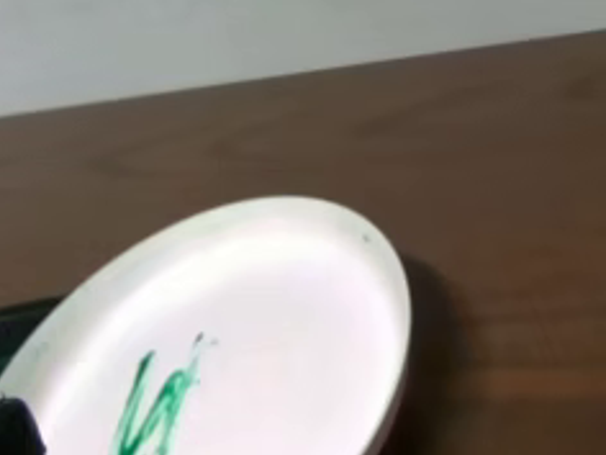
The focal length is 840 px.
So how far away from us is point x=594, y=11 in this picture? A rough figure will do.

around 556 mm

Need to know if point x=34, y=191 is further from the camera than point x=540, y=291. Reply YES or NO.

YES

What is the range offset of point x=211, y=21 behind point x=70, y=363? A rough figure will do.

around 249 mm

